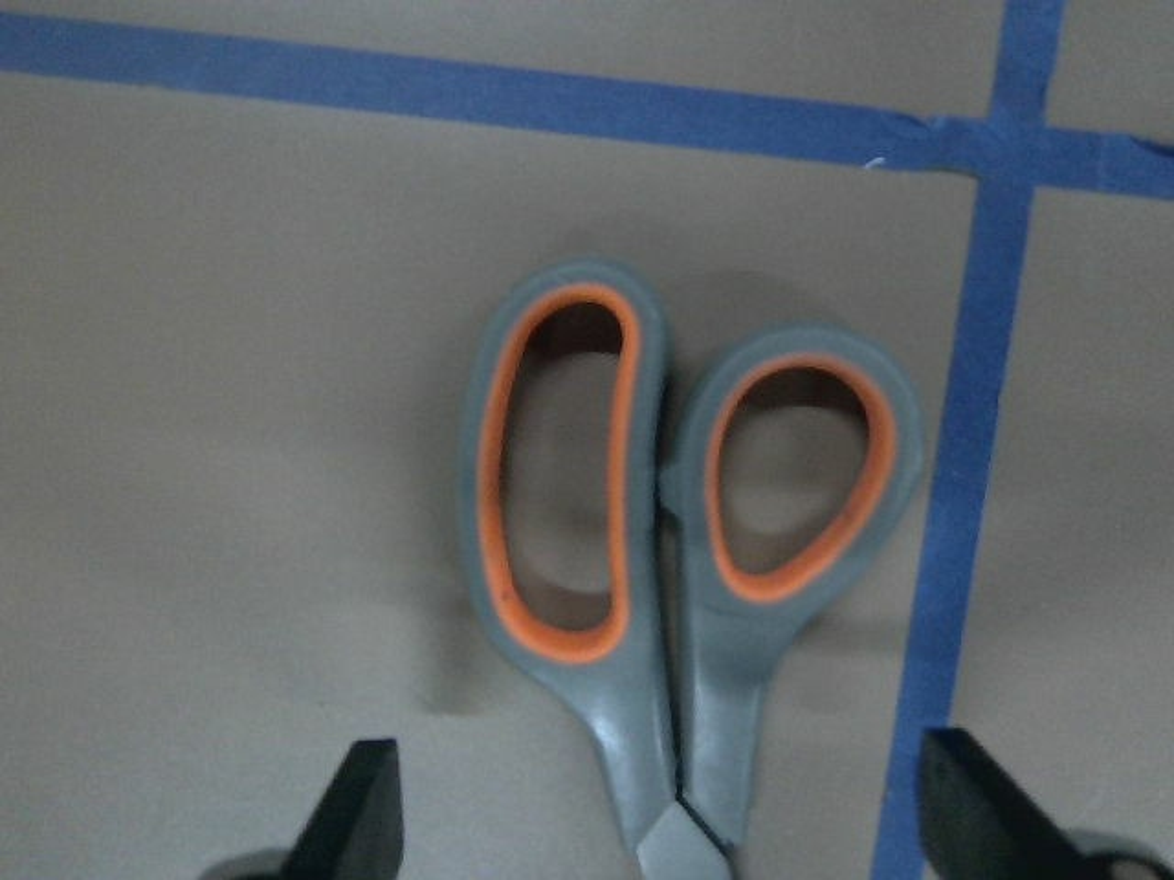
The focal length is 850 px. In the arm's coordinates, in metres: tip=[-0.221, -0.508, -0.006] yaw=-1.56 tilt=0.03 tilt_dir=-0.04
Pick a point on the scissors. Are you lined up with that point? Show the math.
Scissors: at (679, 787)
Going straight down, the gripper lands at: (654, 749)
Gap right in the image ≈ 0.004 m
Gap up in the image ≈ -0.004 m
Image right, in the arm's axes = (cos(yaw), sin(yaw)) = (cos(-1.56), sin(-1.56)) = (0.011, -1.000)
Image up, in the arm's axes = (-sin(yaw), cos(yaw)) = (1.000, 0.011)
Move = gap right × image right + gap up × image up = 0.004 × (0.011, -1.000) + (-0.004) × (1.000, 0.011) = (-0.004, -0.004) m
Target = tip + move = (-0.221, -0.508) + (-0.004, -0.004) = (-0.225, -0.512) m
Length of the move = √((-0.004)² + (-0.004)²) = 0.006 m
Lined up (within 0.02 m)? 0.006 < 0.02, so yes
